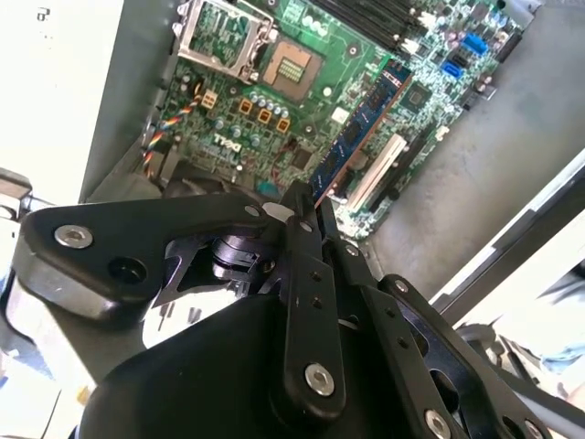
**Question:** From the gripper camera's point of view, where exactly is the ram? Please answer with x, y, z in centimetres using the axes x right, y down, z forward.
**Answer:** (3.0, -4.0, 14.4)

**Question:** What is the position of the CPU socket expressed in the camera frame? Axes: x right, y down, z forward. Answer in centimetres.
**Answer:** (0.1, -12.6, 30.4)

